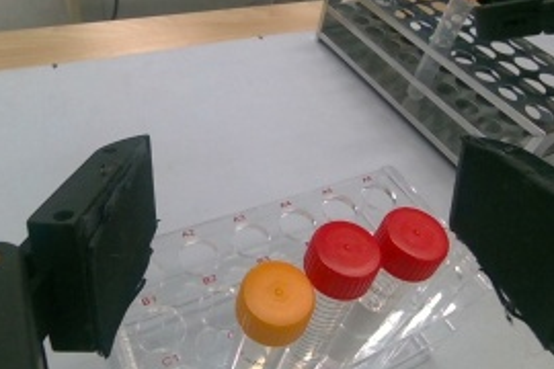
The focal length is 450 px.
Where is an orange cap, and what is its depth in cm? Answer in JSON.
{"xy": [275, 304], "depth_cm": 11.7}
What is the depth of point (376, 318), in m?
0.157
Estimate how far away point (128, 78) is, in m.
0.376
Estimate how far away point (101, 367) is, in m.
0.210
